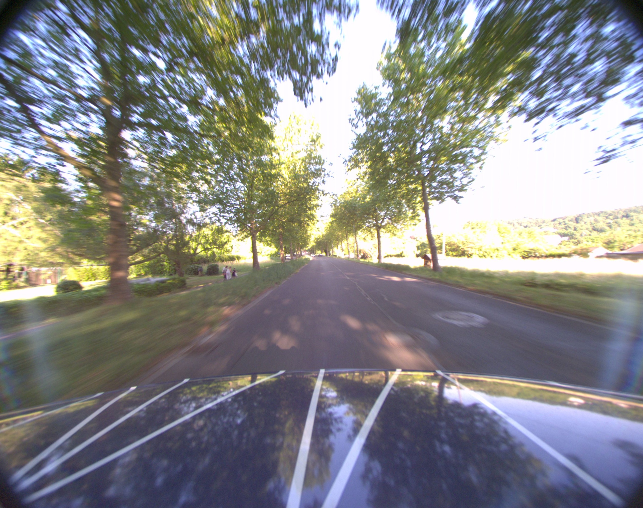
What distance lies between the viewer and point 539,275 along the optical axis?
1692 cm

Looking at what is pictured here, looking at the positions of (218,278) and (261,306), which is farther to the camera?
(218,278)

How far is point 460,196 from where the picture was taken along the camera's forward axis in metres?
12.9

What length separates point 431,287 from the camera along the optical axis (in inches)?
389

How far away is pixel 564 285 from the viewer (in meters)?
13.0

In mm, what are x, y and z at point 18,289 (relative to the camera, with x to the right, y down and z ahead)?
(-26269, 2850, 19502)

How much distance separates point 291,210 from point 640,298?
27.4 m

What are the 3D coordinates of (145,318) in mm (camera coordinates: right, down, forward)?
(-4348, 1512, 5549)

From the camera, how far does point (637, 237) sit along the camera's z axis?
41.2 meters

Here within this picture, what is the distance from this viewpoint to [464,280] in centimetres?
1049

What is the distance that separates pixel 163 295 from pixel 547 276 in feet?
90.8

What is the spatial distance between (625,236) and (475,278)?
56132 millimetres

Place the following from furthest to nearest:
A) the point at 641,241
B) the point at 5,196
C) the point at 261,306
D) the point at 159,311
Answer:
1. the point at 641,241
2. the point at 5,196
3. the point at 261,306
4. the point at 159,311

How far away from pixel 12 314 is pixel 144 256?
7416 millimetres

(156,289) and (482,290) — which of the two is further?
(156,289)

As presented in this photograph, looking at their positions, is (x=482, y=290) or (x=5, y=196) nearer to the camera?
(x=482, y=290)

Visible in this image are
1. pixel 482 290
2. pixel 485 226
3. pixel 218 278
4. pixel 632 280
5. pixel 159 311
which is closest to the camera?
pixel 159 311

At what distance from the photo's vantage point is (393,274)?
15.4 m

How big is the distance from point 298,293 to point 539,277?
728 inches

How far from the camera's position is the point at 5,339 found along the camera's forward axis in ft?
25.3

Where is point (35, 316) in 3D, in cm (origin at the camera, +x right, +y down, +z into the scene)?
(-1169, 243, 918)

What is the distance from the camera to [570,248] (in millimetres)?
38475

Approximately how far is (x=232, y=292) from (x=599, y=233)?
71.7m
